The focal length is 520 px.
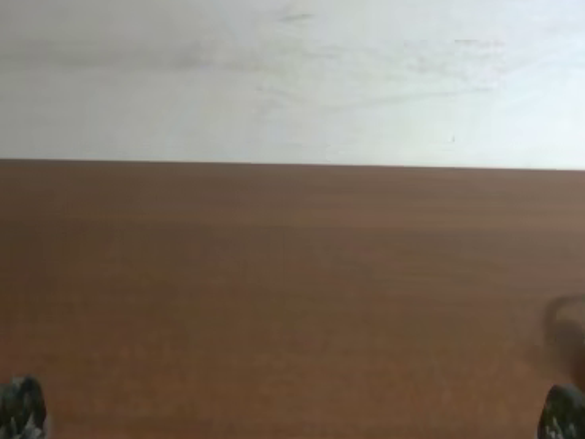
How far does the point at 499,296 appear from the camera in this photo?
400mm

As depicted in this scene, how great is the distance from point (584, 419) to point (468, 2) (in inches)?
21.48

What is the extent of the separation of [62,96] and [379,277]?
1.471ft

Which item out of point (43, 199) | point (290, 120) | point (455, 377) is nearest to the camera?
point (455, 377)

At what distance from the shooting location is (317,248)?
0.465m

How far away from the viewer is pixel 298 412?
0.306 m

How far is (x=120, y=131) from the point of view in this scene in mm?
642

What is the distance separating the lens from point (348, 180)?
0.592 m

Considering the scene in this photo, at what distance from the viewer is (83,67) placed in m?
0.609

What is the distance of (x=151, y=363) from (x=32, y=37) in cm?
44.8

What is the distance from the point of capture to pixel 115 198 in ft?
1.826

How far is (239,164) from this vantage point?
2.076ft

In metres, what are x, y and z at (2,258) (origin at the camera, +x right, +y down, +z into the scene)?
(-0.254, 0.034, 0.454)

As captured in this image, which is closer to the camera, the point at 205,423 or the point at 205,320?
the point at 205,423

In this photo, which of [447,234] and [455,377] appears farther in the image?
[447,234]

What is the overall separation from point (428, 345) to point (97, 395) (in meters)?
0.218

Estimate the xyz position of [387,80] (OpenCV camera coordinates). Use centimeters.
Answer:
(10.8, -15.8, 58.6)

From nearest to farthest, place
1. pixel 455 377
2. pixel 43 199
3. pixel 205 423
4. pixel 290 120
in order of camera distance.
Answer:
pixel 205 423 < pixel 455 377 < pixel 43 199 < pixel 290 120

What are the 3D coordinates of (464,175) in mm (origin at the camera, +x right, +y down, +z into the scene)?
(201, -51, 597)

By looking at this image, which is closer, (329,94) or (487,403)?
(487,403)

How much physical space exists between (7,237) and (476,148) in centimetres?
51.4

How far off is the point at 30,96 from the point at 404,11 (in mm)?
450

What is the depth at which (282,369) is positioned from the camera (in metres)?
0.336
